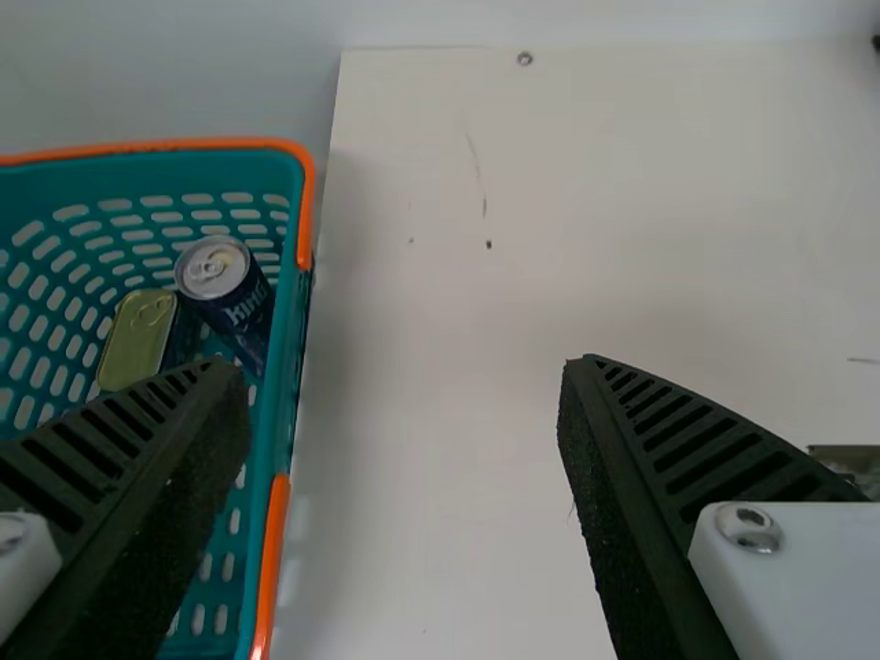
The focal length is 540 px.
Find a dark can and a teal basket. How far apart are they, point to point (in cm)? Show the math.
Dark can: at (226, 292), depth: about 37.2 cm
Teal basket: at (286, 373), depth: about 30.0 cm
Gap across the image: about 8.0 cm
Depth gap = 37.2 - 30.0 = 7.2 cm
Total distance = sqrt(gap across the image^2 + depth gap^2) = sqrt(8.0^2 + 7.2^2) = 10.8 cm
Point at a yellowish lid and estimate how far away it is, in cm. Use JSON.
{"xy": [138, 336], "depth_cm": 48.2}
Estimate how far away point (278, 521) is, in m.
0.253
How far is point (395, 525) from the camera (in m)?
0.313
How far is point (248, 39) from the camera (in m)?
0.491
